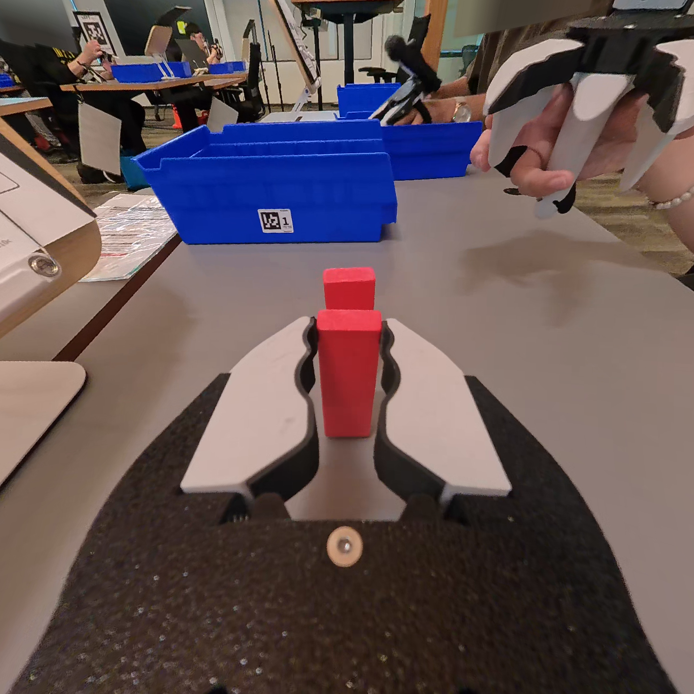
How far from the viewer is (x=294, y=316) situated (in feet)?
0.933

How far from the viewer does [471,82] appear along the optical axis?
110.7 cm

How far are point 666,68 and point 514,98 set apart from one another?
0.068 metres

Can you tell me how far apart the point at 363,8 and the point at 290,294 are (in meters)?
2.778

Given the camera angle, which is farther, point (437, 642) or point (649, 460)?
point (649, 460)

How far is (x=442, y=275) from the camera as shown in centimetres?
32.8

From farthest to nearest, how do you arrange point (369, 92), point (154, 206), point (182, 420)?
point (369, 92) > point (154, 206) > point (182, 420)

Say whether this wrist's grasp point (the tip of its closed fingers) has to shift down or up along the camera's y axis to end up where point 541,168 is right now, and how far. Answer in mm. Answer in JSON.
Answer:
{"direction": "up", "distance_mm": 140}

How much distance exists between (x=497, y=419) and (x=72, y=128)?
408.8 cm

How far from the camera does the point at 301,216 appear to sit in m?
0.360

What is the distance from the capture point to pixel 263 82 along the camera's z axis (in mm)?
4896

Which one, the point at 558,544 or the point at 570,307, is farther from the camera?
the point at 570,307

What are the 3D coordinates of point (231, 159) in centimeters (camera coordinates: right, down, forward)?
(-12.3, -19.9, 31.0)

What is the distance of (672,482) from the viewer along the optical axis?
16.8 cm

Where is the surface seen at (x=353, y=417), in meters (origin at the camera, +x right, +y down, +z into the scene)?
(0.004, 0.042, 0.173)

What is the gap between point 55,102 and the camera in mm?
2450

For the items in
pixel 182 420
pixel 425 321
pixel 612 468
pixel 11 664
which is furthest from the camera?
pixel 425 321

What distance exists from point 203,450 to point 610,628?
8.0 centimetres

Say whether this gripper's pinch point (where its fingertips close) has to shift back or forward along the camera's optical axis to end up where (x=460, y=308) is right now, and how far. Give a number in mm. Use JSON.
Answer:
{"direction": "forward", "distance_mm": 142}

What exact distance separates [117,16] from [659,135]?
7.732m

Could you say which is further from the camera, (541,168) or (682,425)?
(541,168)

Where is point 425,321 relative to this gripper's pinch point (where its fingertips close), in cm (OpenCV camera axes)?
(7.5, -1.3, 13.1)

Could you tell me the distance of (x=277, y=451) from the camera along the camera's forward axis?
6.9 cm

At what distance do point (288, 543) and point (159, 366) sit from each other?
24.3 cm

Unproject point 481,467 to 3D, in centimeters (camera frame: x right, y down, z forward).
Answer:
(3.0, 2.7, 6.5)

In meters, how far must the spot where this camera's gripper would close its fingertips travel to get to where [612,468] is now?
0.183

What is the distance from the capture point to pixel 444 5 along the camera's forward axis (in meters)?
2.478
